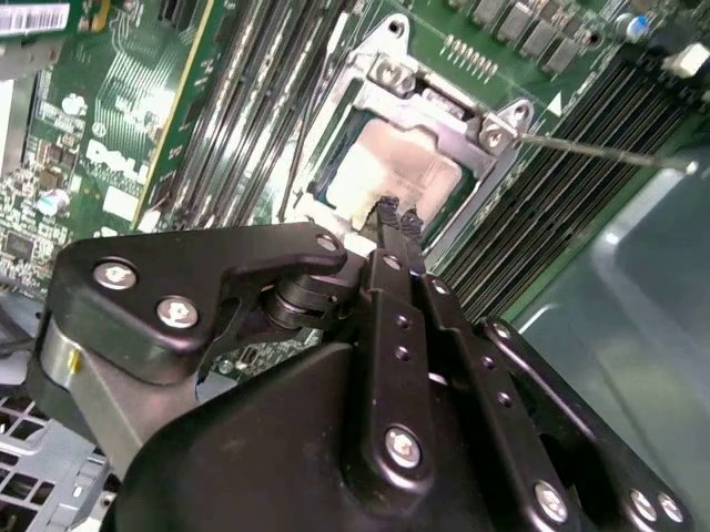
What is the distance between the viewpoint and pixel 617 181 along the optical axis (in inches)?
6.87

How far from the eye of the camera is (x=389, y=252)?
12.7 centimetres

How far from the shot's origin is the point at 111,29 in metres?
0.153

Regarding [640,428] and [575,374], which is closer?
[640,428]

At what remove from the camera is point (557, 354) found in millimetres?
184

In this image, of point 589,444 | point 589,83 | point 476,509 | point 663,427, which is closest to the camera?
point 476,509

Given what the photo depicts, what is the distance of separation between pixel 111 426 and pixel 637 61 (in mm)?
178

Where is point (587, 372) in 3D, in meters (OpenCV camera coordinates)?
(0.089, 0.042, 0.167)

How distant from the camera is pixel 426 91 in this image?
0.157 metres

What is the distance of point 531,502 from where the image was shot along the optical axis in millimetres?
63

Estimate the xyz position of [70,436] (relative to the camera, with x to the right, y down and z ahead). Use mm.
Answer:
(-154, 94, 238)

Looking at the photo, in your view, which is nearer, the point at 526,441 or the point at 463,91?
the point at 526,441

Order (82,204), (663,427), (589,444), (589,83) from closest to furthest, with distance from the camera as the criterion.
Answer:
(589,444) < (663,427) < (589,83) < (82,204)

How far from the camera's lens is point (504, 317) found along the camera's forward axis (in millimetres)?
214

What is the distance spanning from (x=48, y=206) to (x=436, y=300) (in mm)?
165

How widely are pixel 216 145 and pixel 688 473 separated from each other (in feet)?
0.613

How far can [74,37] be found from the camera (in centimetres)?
15.5

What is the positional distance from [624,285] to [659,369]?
3.9 centimetres

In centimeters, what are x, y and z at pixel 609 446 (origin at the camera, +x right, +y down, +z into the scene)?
(5.3, 3.8, 9.0)

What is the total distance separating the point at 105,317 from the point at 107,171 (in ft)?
0.464

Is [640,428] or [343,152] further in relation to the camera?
[343,152]

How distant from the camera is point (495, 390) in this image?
0.085 metres

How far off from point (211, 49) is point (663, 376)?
17.9cm
